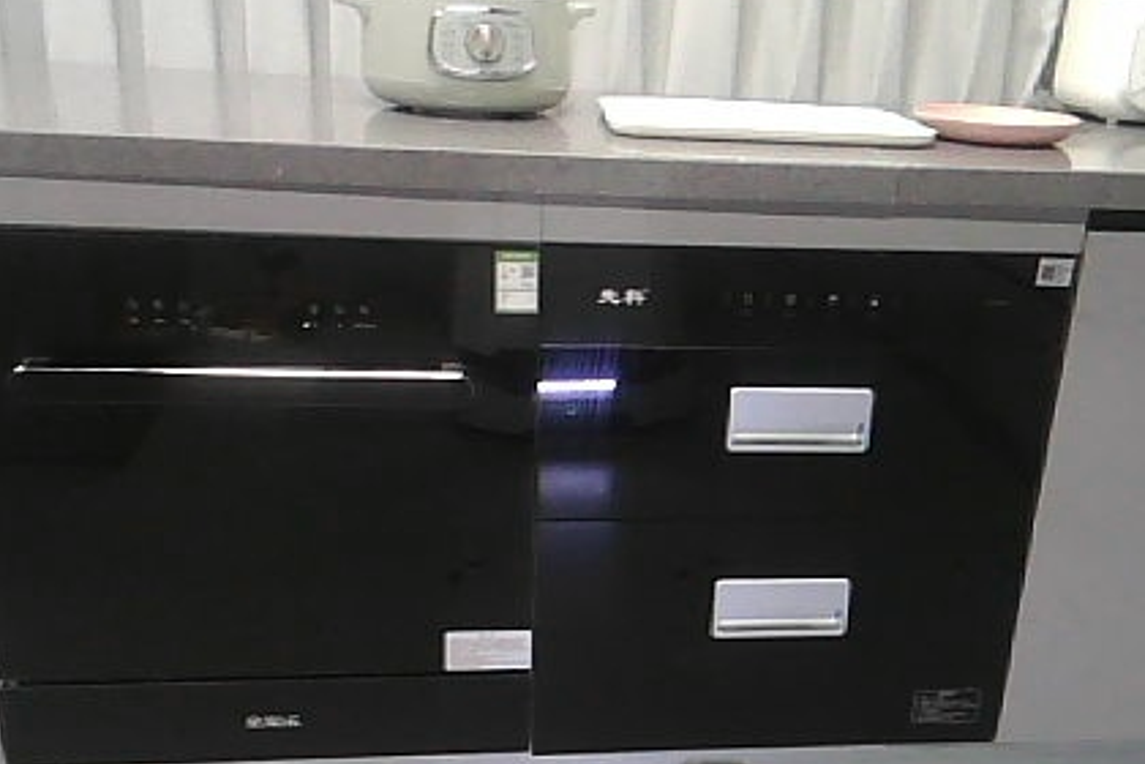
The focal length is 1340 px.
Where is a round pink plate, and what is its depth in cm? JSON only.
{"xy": [1001, 124], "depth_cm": 155.5}
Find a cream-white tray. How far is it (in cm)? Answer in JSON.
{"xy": [767, 118], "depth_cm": 165.2}
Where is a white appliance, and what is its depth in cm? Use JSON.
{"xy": [1143, 50], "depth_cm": 180.9}
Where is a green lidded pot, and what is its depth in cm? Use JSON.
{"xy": [464, 45], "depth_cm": 149.1}
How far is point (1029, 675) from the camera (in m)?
1.699
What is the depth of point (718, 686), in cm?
163.0
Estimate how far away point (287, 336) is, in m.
1.384
